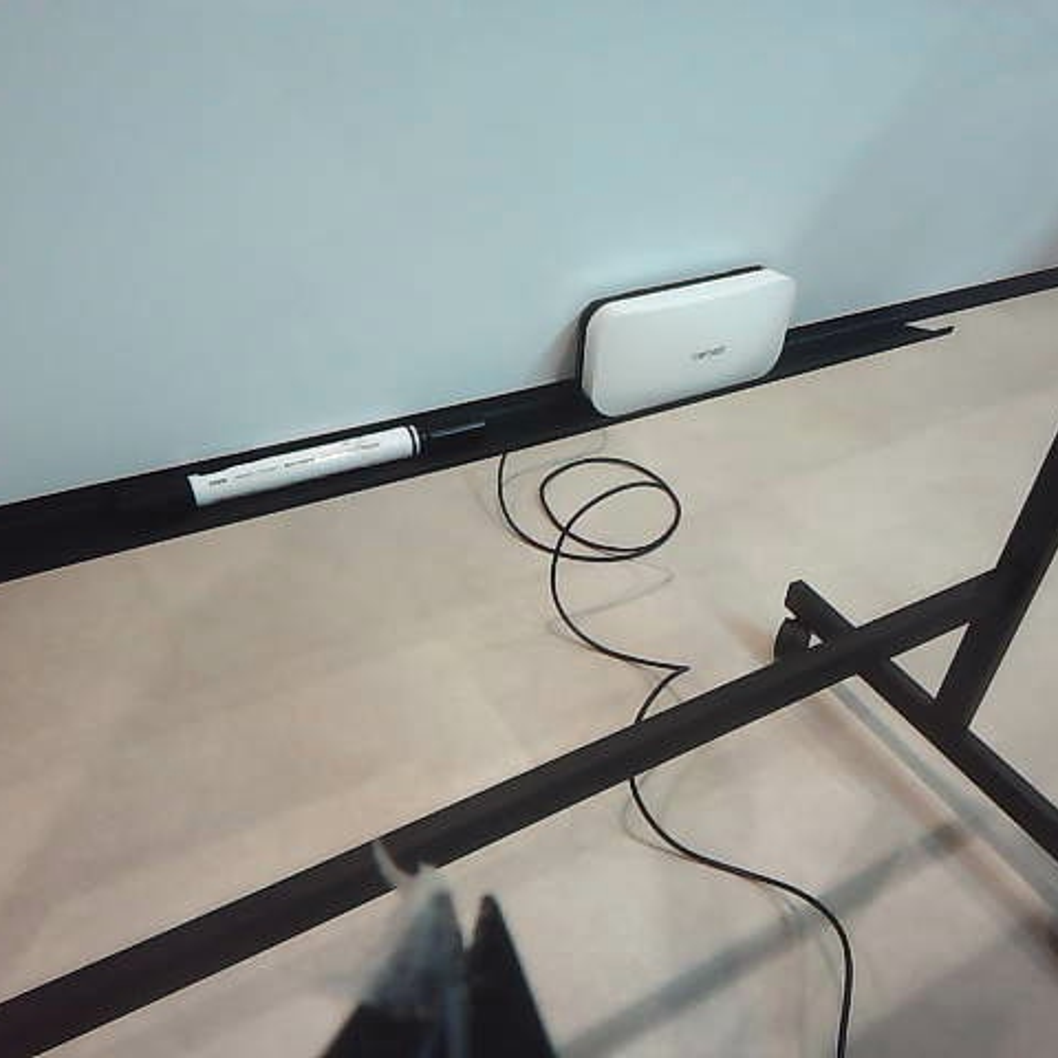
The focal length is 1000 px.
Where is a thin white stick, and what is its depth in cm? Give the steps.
Location: (305, 463)
Opposite edges: (193, 492), (420, 438)
Size in pixels = sqrt((420 - 193)**2 + (492 - 438)**2) = 233 px
Real size ~ 10.9 cm
Distance = focal length * real size / size in pixels = 1000 * 10.9 / 233 = 46.8 cm
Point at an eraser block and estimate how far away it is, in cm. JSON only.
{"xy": [691, 342], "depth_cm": 53.0}
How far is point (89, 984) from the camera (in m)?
0.629
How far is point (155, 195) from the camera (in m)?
0.379
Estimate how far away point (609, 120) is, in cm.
46.0
